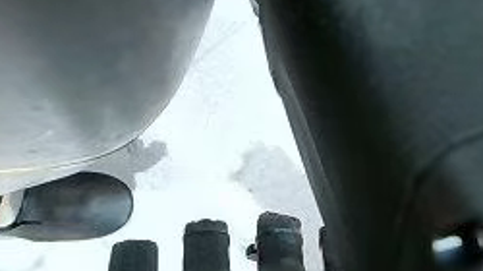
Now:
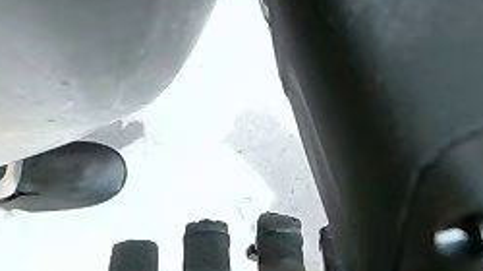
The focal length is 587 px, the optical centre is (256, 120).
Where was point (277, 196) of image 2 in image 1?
hidden
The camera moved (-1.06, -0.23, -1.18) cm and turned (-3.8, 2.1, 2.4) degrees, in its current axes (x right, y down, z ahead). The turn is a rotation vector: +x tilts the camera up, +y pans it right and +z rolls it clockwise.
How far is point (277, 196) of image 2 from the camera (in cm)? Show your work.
Same point in image 1: hidden, so can't triangulate
Depth ~ 74.5 cm
